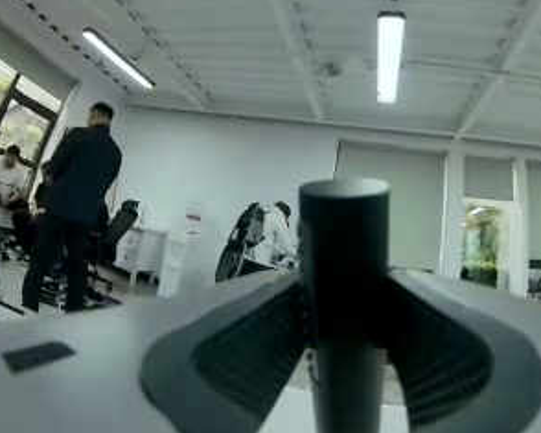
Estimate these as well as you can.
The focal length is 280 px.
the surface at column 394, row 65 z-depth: 177 centimeters
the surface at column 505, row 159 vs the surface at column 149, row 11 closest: the surface at column 149, row 11
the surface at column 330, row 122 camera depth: 342 centimeters
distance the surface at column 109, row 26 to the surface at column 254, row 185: 273 centimeters
